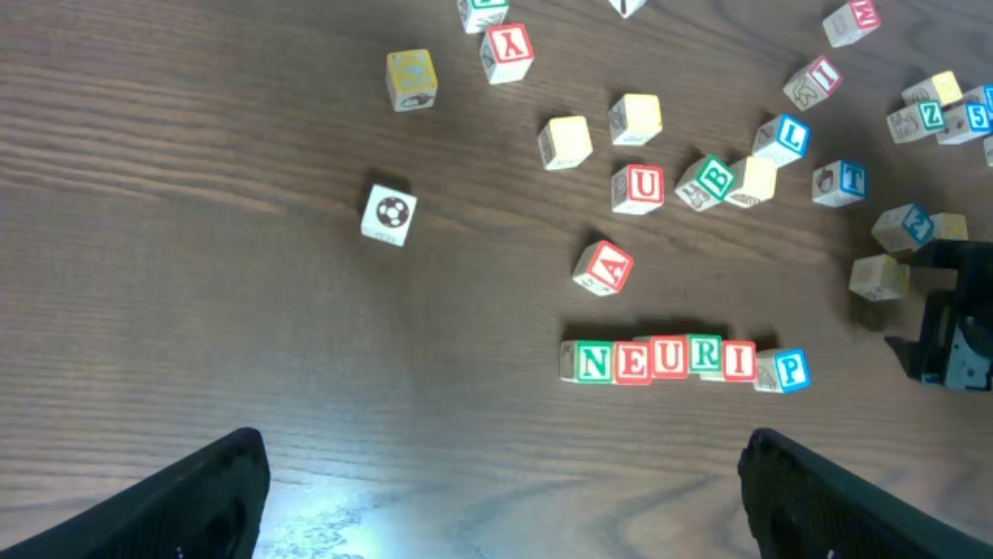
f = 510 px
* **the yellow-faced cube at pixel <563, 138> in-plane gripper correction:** 4.7 centimetres to the right; 0.2 centimetres up
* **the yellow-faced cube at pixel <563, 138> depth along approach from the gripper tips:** 31.3 centimetres
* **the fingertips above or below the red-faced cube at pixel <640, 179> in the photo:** below
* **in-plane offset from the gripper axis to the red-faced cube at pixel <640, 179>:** 10.8 centimetres to the right; 2.8 centimetres down
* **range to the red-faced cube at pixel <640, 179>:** 38.8 centimetres
